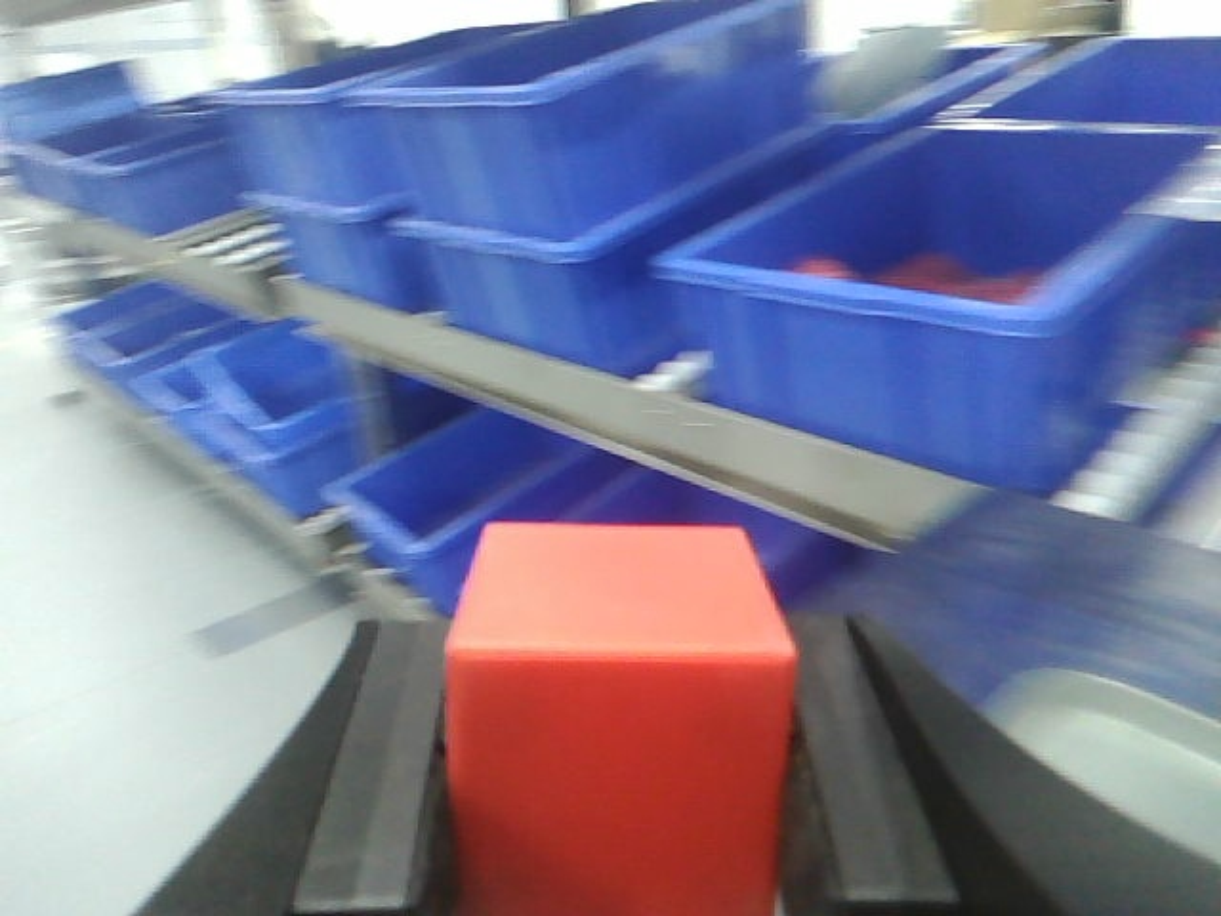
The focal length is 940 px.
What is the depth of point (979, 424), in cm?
72.3
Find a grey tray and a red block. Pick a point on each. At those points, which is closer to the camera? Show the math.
Grey tray: pixel (1126, 754), depth ≈ 45.1 cm
Red block: pixel (620, 733), depth ≈ 8.7 cm
Compare the depths: 8.7 < 45.1
Closer: red block
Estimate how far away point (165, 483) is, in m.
3.246
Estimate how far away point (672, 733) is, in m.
0.083
